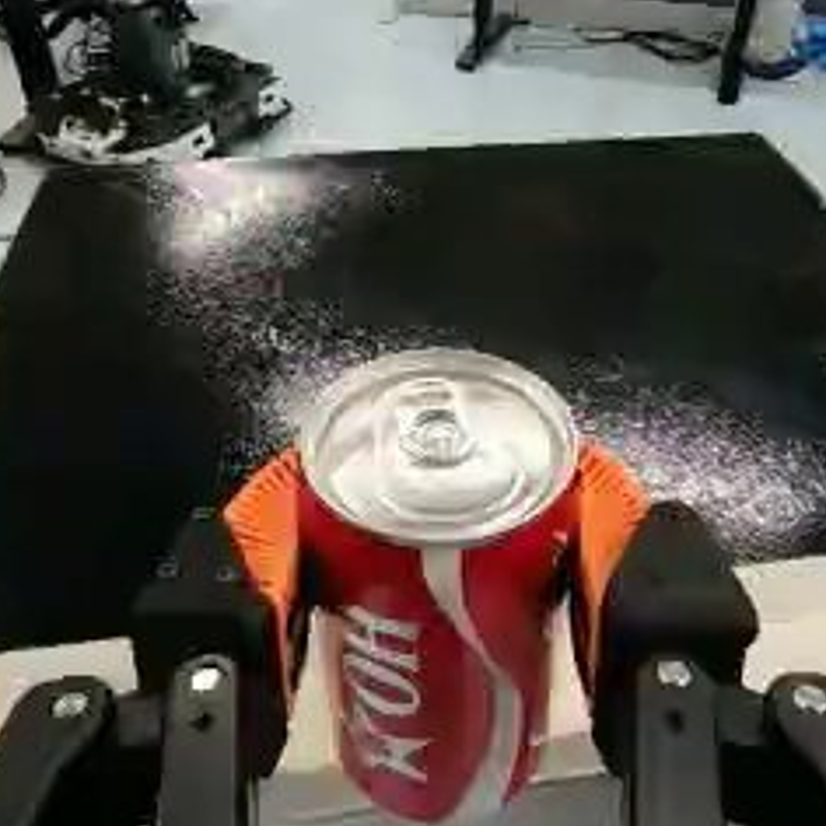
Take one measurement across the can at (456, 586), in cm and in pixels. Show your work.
True size ≈ 4.7 cm
Edge pixels: (316, 586), (554, 586)
Size in the image = 554 − 316 = 238 px
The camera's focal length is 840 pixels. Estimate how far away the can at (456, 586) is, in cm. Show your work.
Depth = focal length × true size ÷ size in the image = 840 × 4.7 ÷ 238 = 16.6 cm
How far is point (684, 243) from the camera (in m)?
0.455
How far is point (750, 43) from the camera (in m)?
2.863
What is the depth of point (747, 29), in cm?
267.5
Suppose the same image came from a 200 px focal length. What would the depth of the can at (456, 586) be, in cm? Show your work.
Depth = focal length × true size ÷ size in the image = 200 × 4.7 ÷ 238 = 3.9 cm
